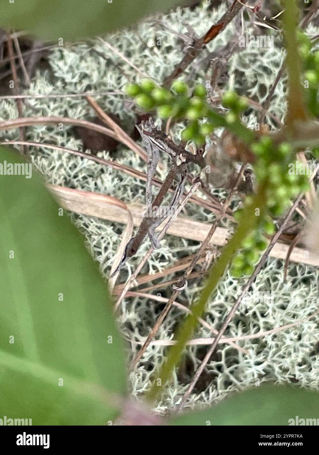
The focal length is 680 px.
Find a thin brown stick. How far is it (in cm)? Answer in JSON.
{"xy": [236, 304], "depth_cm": 32.4}
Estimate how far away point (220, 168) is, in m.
0.308
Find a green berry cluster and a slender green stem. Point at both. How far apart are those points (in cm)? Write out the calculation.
Green berry cluster: pixel (189, 107), depth ≈ 20.4 cm
Slender green stem: pixel (206, 291), depth ≈ 19.0 cm
Difference across the image ≈ 5.4 cm
Depth difference = 20.4 - 19.0 = 1.4 cm
Total distance = √(difference across the image² + depth difference²) = √(5.4² + 1.4²) = 5.6 cm
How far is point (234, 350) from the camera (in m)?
0.401
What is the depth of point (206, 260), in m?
0.374
